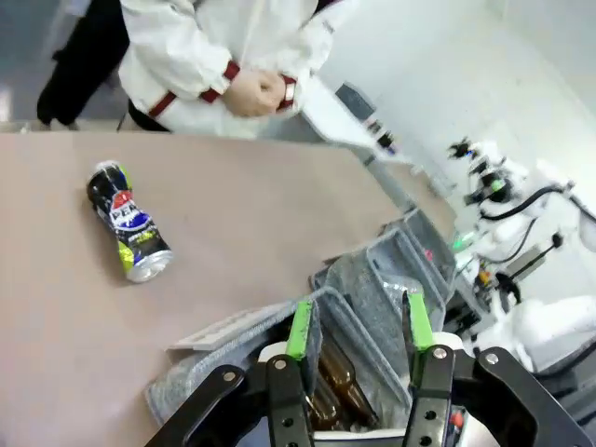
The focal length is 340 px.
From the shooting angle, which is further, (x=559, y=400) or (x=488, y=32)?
(x=488, y=32)

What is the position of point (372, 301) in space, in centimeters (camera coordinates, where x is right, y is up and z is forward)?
(10.9, -10.7, 48.2)

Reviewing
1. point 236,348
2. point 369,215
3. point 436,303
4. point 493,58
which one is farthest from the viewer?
point 493,58

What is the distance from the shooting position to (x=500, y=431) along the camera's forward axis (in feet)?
0.26

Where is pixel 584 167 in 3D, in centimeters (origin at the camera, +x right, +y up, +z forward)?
(282.6, 60.7, 243.3)

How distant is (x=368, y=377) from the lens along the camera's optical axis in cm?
44.7

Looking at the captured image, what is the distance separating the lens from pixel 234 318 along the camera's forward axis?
1.193 feet

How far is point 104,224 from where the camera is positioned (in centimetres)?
34.1

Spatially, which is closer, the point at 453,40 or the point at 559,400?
the point at 559,400

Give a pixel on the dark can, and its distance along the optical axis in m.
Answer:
(128, 222), 0.315 m

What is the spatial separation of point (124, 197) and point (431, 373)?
331mm

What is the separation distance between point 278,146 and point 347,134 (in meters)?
0.67

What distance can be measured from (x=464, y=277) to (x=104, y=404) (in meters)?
1.99

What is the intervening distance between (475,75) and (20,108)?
3.75 meters

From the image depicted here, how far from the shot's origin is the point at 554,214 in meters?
2.78

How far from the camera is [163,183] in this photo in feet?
1.48

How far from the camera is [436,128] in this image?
128.13 inches

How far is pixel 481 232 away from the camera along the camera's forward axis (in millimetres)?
2463
